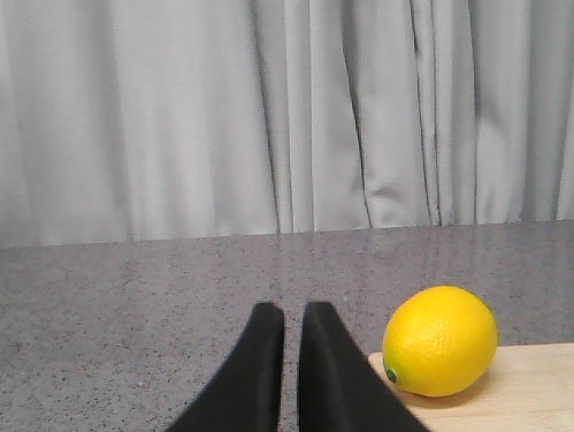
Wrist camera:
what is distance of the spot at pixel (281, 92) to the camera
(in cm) around 71.7 centimeters
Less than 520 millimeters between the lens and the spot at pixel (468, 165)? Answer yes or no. no
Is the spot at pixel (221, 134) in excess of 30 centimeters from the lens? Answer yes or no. yes
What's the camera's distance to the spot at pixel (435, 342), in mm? around 371 millimeters
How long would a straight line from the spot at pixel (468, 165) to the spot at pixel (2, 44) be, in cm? around 59.4 centimeters
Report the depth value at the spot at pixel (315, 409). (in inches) around 3.5 inches
